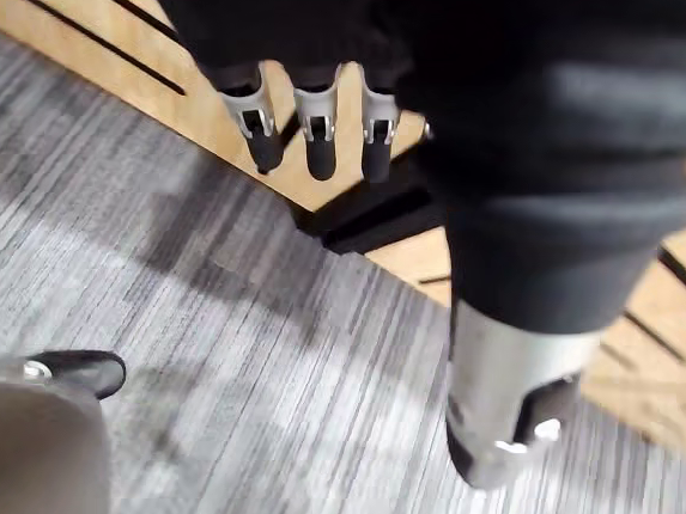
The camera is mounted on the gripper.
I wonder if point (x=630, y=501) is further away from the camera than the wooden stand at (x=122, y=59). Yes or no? Yes
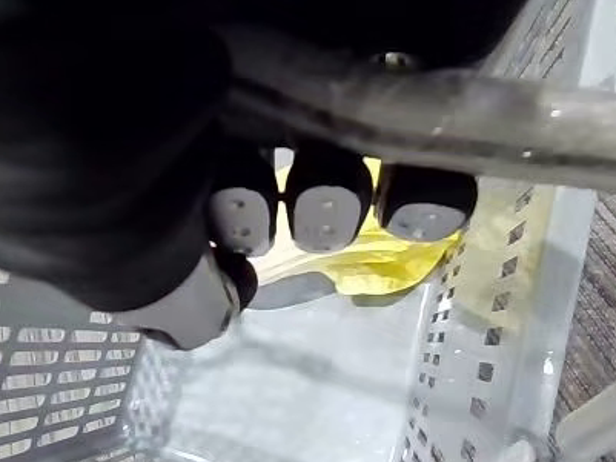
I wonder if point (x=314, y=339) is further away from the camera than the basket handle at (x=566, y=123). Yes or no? Yes
